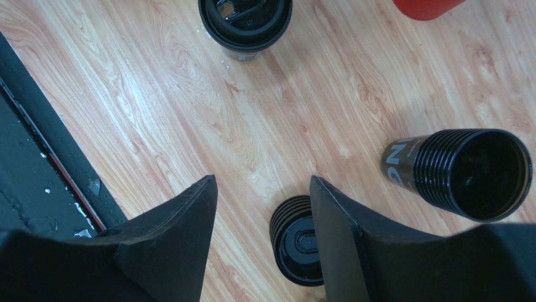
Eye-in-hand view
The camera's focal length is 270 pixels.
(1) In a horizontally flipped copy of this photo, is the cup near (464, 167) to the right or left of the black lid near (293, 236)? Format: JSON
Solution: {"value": "left"}
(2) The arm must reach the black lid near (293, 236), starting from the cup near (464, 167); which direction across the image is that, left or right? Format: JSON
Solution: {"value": "left"}
